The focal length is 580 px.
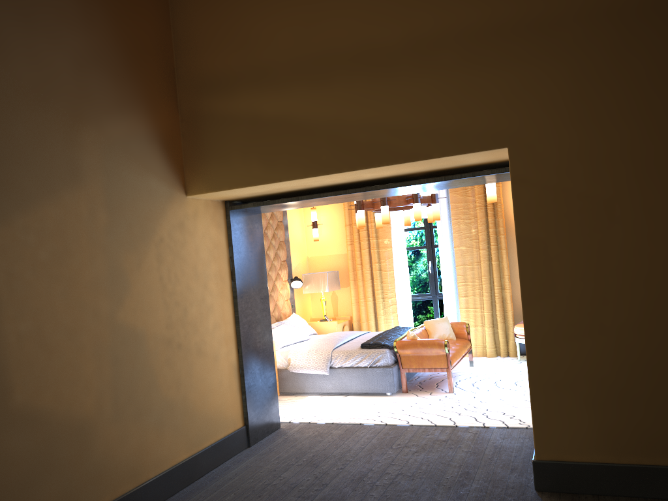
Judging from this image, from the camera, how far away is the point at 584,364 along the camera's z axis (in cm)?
357

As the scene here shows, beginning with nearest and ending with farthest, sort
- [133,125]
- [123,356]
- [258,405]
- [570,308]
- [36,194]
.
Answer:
[36,194] < [570,308] < [123,356] < [133,125] < [258,405]

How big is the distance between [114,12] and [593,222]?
3.50m

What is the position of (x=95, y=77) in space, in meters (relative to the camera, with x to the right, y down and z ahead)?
(-1.57, -1.22, 3.82)

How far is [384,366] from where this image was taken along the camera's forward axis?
6.54 m

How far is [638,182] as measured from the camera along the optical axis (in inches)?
135

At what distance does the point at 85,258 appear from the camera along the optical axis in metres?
3.61

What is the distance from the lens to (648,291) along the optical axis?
343 centimetres

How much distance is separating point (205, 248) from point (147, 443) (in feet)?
5.29

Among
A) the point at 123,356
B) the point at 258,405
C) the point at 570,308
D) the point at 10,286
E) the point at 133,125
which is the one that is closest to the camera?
the point at 10,286

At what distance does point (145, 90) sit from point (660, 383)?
13.0 ft

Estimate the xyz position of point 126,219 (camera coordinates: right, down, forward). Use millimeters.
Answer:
(-1425, -297, 3980)

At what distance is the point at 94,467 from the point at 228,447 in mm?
1466

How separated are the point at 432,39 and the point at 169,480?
3.56 meters

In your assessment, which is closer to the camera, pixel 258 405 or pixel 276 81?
pixel 276 81

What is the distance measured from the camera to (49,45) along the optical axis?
349cm

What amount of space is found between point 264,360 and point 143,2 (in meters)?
3.19

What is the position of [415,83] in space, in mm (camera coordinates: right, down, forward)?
(553, -1208, 3905)

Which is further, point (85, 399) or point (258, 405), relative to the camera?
point (258, 405)

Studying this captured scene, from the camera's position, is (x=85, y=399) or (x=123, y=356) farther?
(x=123, y=356)

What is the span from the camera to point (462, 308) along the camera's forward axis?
8.48 m

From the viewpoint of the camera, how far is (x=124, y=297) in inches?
154

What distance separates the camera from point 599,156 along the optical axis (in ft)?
11.5
